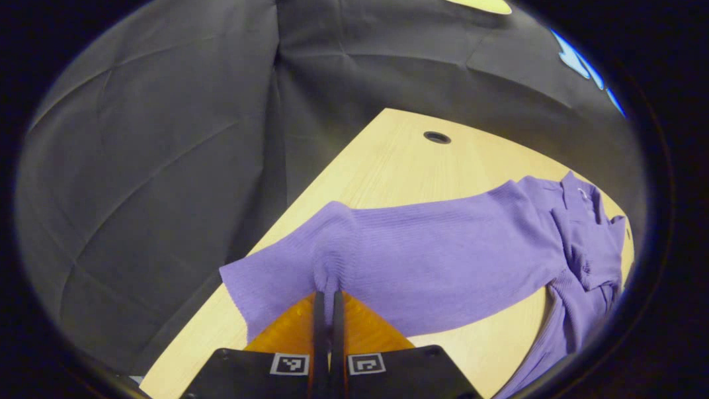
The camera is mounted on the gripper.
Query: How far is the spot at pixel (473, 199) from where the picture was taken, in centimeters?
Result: About 25.0 centimeters
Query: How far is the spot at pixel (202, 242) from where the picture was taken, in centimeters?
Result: About 57.3 centimeters
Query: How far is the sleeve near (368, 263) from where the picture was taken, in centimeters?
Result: About 17.7 centimeters
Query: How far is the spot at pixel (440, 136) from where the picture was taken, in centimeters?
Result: About 43.2 centimeters
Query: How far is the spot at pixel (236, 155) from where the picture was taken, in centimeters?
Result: About 65.0 centimeters
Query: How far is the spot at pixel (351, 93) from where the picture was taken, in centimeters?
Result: About 64.1 centimeters
